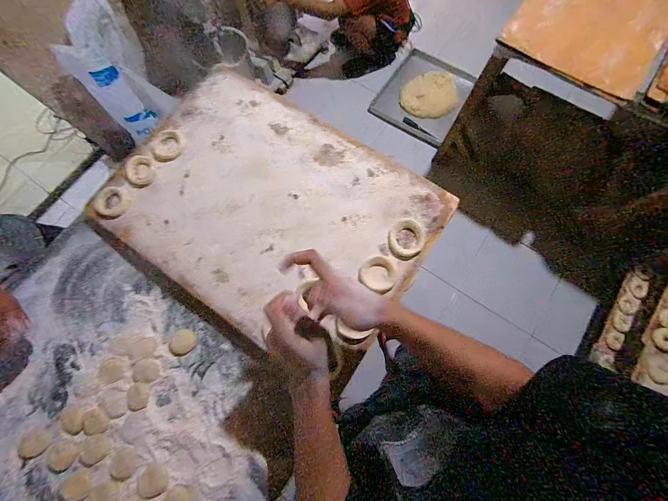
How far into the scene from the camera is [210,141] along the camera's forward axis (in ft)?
1.945

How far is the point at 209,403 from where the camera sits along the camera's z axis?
49.1 centimetres

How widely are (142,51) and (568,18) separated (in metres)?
1.939

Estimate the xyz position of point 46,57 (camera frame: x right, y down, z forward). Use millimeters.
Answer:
(-1277, -856, 1259)

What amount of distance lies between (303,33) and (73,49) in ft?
3.799

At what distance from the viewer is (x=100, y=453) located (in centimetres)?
47.3

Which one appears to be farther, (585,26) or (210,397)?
(585,26)

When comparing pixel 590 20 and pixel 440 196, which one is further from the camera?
pixel 590 20

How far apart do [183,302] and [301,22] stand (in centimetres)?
184.3

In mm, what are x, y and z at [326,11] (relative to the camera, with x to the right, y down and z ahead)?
(-41, -1390, 1646)

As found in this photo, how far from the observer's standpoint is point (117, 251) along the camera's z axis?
571mm

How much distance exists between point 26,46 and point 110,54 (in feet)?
1.097

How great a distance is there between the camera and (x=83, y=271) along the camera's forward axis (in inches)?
22.05

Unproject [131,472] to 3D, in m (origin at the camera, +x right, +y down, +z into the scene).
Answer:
(-0.334, 0.367, 0.468)

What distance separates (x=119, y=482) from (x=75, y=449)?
9.4 centimetres

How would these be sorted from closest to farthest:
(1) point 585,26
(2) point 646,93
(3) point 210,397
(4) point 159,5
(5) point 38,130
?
(3) point 210,397
(2) point 646,93
(1) point 585,26
(4) point 159,5
(5) point 38,130

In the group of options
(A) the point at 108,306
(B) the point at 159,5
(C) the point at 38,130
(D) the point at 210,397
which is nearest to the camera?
(D) the point at 210,397

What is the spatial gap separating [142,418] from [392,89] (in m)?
1.919

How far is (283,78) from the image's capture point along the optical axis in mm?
1734

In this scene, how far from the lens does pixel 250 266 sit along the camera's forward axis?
1.704 ft

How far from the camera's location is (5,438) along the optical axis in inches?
18.40

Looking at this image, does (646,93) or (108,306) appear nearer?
(108,306)

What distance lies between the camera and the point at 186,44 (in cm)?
143.7
